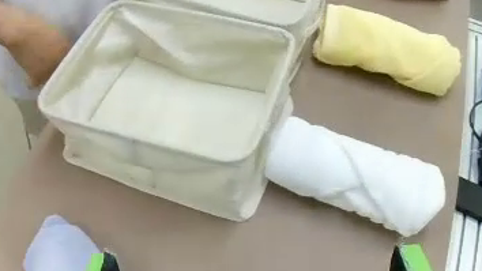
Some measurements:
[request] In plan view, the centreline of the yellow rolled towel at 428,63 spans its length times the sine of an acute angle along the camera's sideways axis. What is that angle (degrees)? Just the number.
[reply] 71
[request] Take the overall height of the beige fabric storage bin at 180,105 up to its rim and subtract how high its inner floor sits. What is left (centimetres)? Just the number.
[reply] 12
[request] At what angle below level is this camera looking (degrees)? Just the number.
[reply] 56
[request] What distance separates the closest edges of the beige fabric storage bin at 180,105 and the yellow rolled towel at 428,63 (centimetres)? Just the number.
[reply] 8
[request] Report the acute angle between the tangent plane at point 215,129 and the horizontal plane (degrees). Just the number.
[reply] 1
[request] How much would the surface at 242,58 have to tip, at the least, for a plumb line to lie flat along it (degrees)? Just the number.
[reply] 2
